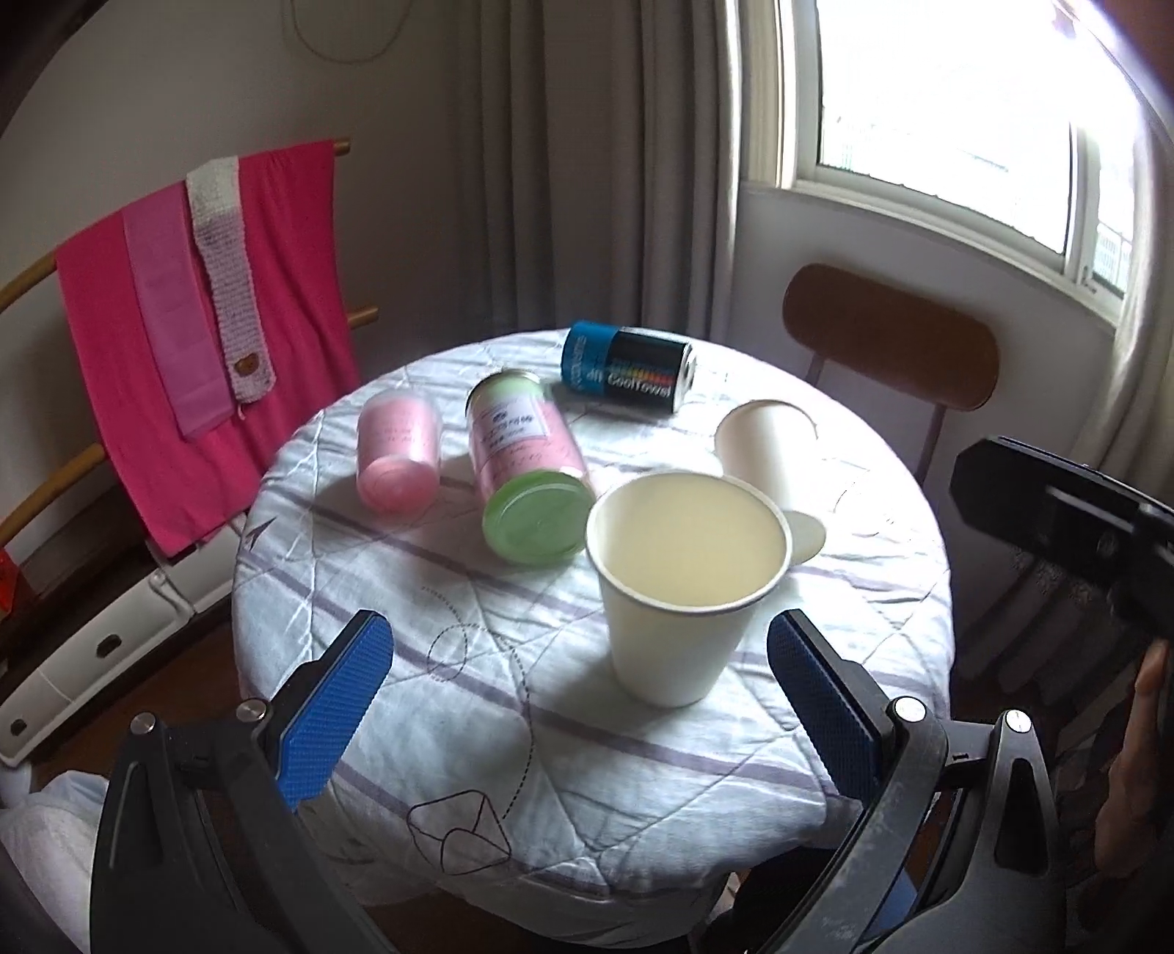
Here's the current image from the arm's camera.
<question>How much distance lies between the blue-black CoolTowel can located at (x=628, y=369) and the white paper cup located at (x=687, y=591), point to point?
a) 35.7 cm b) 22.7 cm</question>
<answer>b)</answer>
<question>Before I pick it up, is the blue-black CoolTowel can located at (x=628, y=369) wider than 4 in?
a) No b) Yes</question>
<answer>a)</answer>
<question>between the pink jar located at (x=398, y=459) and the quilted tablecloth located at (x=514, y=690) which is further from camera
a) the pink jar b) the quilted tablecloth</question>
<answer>a)</answer>
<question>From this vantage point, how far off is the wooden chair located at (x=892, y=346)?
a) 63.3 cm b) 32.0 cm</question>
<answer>a)</answer>
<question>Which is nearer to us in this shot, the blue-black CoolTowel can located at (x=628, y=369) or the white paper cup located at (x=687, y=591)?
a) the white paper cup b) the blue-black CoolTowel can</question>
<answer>a)</answer>
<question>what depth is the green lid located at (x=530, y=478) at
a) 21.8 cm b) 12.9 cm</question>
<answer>a)</answer>
